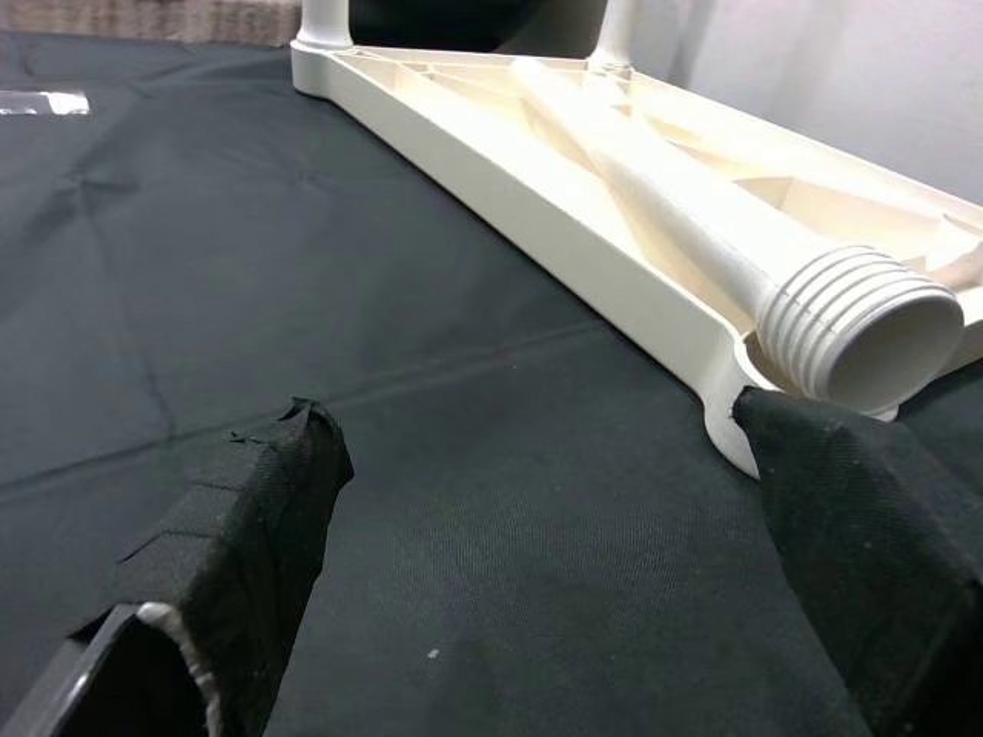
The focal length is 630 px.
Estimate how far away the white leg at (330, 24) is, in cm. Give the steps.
Physical size ≈ 3.7 cm
Edge pixels: (301, 24), (347, 24)
Size in the image = 347 - 301 = 46 px
Depth = focal length · physical size / size in the image = 630 · 3.7 / 46 = 50.7 cm
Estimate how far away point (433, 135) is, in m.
0.394
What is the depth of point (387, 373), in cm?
23.2
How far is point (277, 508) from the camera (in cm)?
7.5
